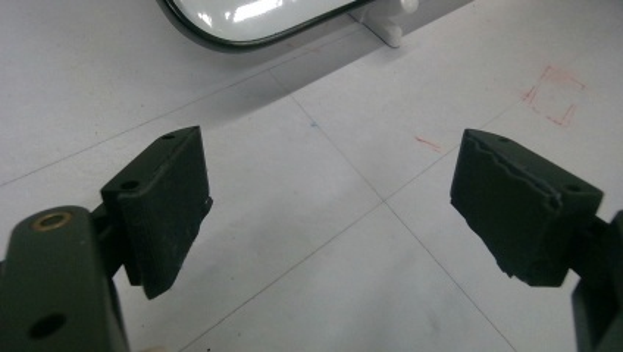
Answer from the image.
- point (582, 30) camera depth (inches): 9
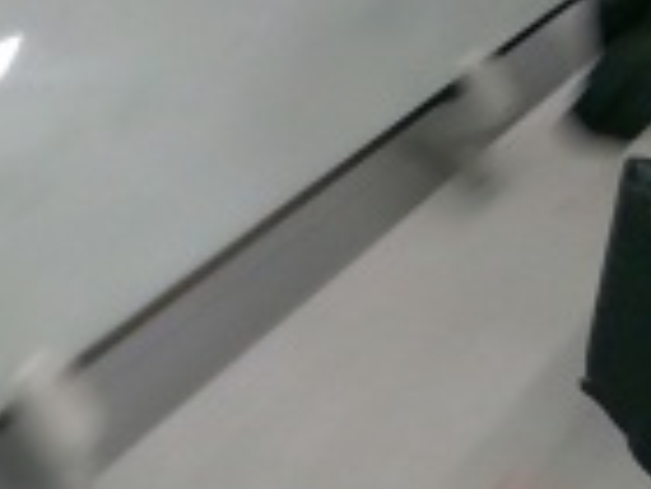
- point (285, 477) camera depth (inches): 9
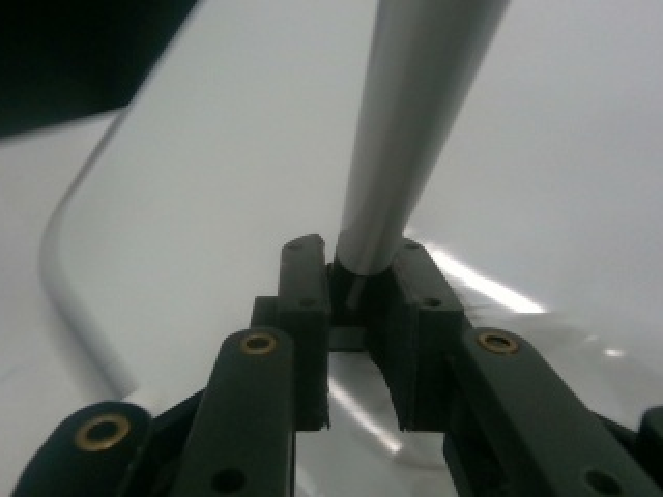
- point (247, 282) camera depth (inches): 5
